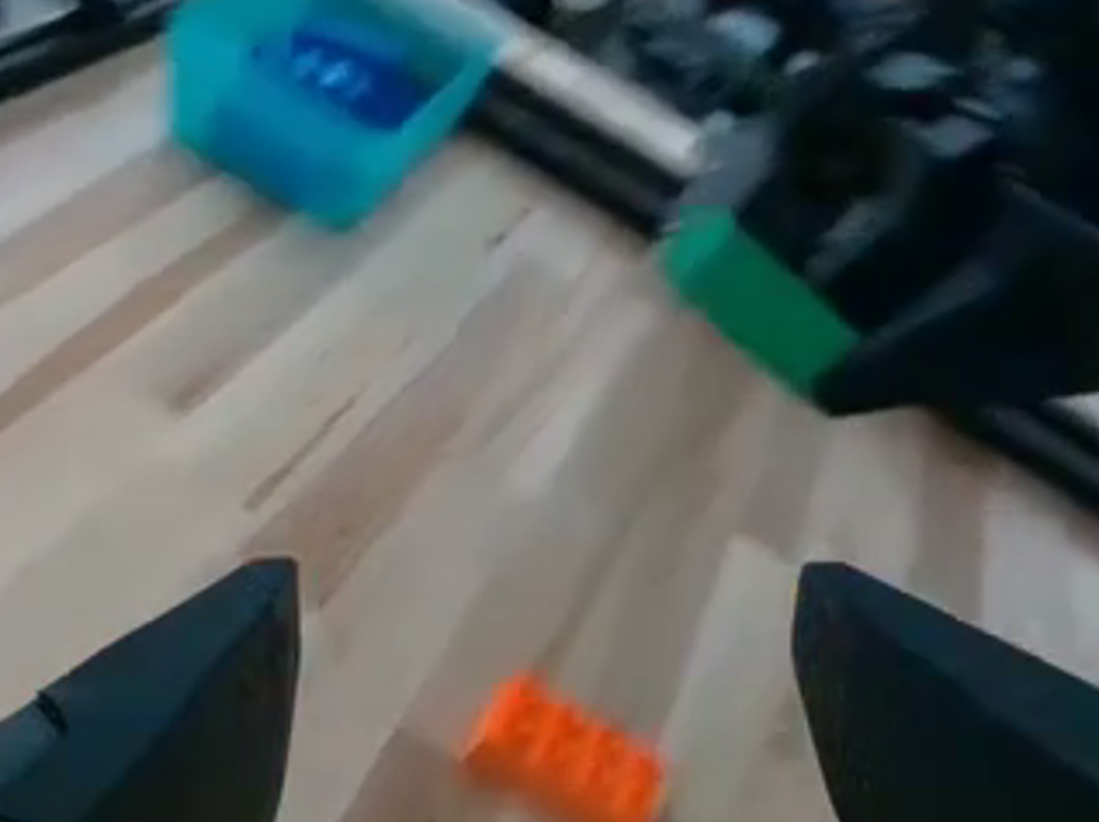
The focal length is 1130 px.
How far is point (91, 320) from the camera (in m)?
0.467
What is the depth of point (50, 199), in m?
0.509
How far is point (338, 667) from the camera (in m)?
0.395
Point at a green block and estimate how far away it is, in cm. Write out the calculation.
Position in the image: (729, 279)
Endpoints: (721, 332), (782, 266)
Apparent span = sqrt((782 - 721)^2 + (332 - 266)^2) = 90 px
True span ≈ 2.5 cm
Depth = focal length * true span / apparent span = 1130 * 2.5 / 90 = 31.4 cm
